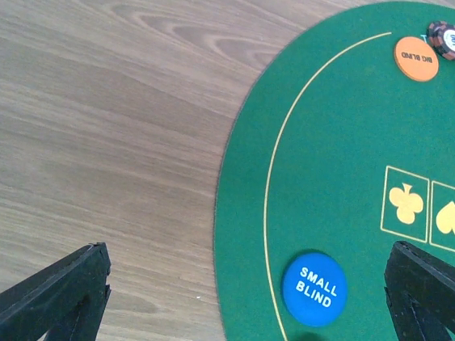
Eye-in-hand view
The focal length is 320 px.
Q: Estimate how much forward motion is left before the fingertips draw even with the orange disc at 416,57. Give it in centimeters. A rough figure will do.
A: Around 25 centimeters
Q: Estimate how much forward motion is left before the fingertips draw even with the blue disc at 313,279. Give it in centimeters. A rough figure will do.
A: Around 9 centimeters
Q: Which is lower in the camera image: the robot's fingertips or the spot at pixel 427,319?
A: The spot at pixel 427,319
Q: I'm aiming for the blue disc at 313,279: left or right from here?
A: Right
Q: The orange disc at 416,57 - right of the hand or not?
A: Yes
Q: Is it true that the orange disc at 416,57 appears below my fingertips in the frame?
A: No
